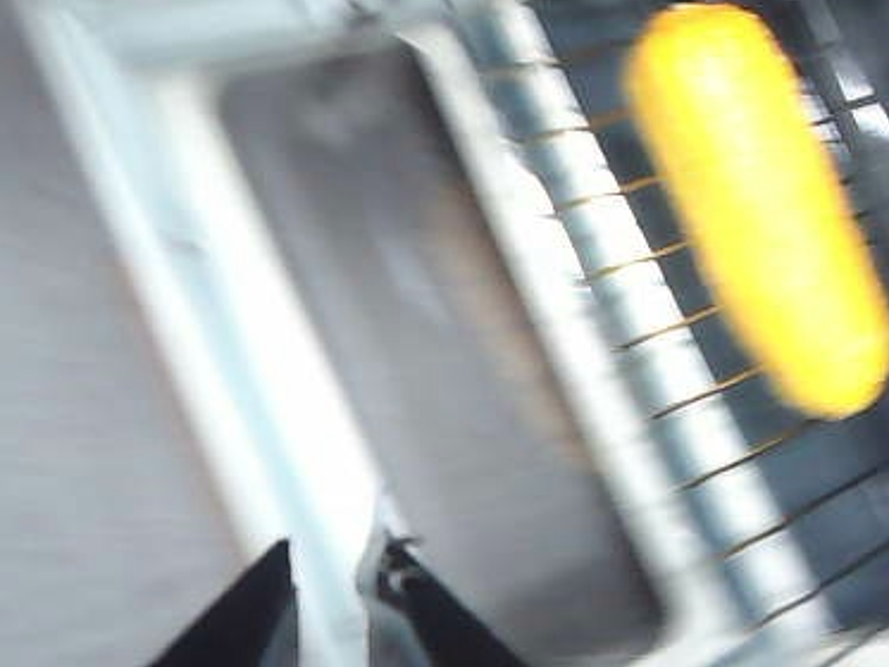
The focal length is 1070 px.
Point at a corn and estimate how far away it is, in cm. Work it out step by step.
Location: (761, 232)
Edge pixels: (674, 6), (855, 413)
Size in pixels = √((855 - 674)² + (413 - 6)²) = 445 px
True size ≈ 13.7 cm
Depth = focal length × true size / size in pixels = 1070 × 13.7 / 445 = 32.9 cm
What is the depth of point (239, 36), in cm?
36.2
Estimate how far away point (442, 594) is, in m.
0.111
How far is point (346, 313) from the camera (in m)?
0.385
